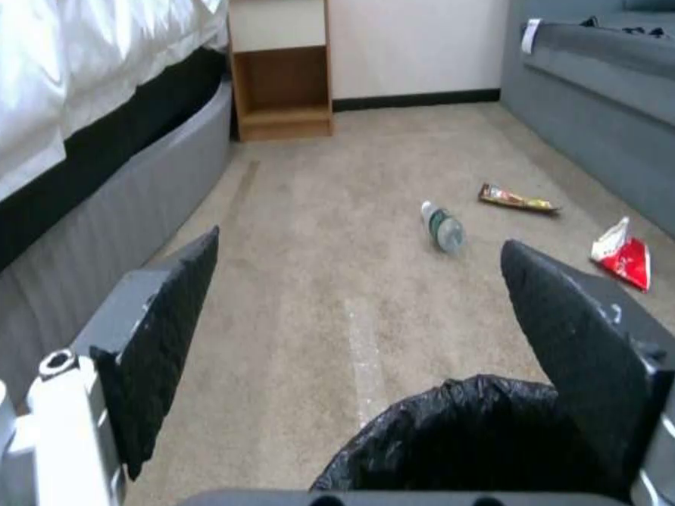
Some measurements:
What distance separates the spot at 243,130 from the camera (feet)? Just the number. 5
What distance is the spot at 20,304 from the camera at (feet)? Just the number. 2
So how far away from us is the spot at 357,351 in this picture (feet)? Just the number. 2
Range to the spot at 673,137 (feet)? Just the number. 3
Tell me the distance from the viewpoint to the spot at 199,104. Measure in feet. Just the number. 4
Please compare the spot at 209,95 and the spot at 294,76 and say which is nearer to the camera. spot at 209,95
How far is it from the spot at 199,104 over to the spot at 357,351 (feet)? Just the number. 3
